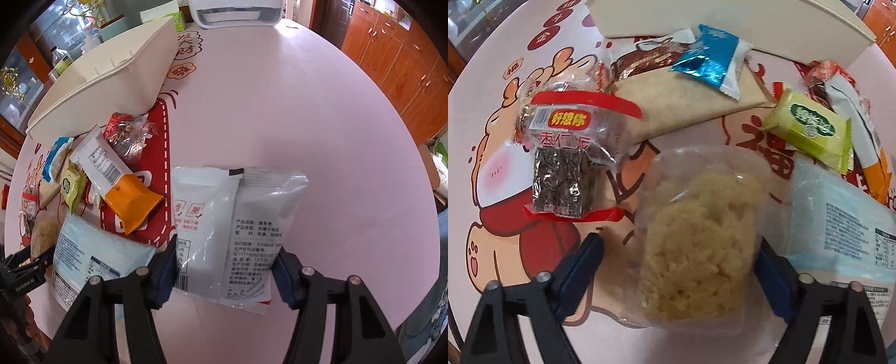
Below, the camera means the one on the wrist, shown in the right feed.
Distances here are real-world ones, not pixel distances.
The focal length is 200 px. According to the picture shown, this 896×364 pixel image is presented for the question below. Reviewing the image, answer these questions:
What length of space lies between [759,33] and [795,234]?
179mm

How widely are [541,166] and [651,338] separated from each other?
126 mm

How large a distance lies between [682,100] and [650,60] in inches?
1.88

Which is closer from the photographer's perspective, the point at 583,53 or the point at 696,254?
the point at 696,254

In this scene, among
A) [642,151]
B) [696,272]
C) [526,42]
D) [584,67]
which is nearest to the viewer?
[696,272]

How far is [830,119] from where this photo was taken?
0.106 meters

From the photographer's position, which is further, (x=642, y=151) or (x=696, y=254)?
(x=642, y=151)

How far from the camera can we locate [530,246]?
11.4cm

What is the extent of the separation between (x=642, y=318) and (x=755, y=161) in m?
0.125

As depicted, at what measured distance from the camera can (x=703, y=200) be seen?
0.095 meters

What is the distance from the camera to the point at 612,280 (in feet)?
0.357

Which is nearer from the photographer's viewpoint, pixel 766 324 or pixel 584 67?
pixel 766 324

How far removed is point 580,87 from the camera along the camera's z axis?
0.385 feet

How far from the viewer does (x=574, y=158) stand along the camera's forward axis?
3.99 inches

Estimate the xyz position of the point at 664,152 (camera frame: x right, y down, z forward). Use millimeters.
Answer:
(-5, -19, 131)

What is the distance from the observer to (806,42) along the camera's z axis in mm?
130

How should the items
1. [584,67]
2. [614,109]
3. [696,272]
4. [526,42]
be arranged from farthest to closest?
[526,42]
[584,67]
[614,109]
[696,272]

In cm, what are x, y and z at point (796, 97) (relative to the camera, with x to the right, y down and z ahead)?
(9.0, -6.1, 11.6)

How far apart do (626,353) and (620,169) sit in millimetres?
125

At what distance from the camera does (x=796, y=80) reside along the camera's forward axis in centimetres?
15.6

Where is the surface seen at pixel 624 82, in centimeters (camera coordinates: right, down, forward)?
(-3.5, -7.4, 13.5)

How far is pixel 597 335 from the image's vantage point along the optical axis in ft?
0.318

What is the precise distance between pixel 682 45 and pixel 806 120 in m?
0.117
